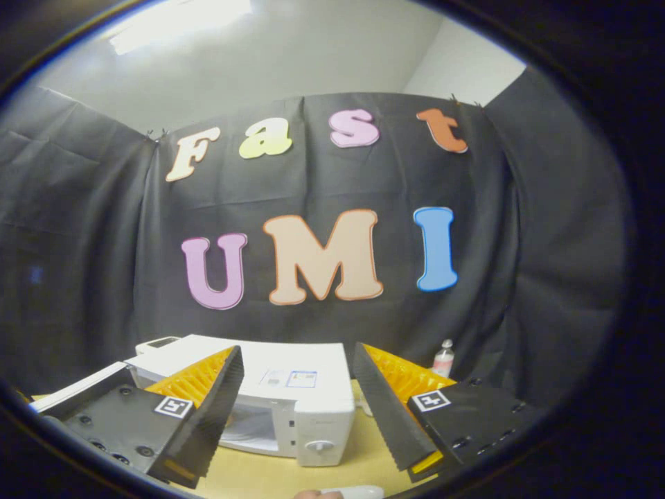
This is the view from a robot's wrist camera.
viewer distance to the small bottle near column 443, row 359: 527 mm
depth reading for the spot at pixel column 432, row 117: 750 mm
sensor-to-spot at pixel column 422, row 137 distance: 743 mm
straight-line distance the small bottle near column 443, row 359 to the spot at pixel column 373, row 100: 1148 mm
